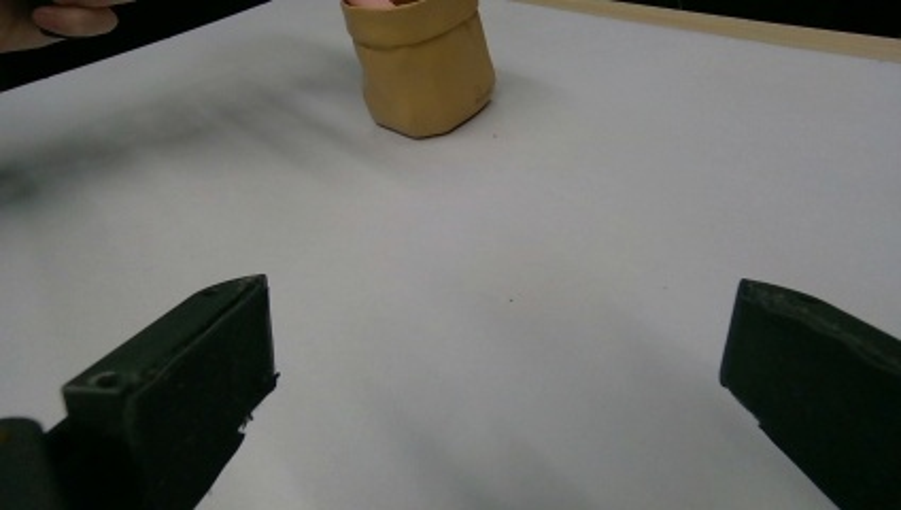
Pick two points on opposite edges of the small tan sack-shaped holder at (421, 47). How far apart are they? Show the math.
True size: about 7.3 cm
Opposite edges: (364, 74), (484, 45)
Size in pixels = sqrt((484 - 364)^2 + (74 - 45)^2) = 123 px
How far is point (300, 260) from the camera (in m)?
0.224
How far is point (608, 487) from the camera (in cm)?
13.6
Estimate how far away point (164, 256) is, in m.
0.242
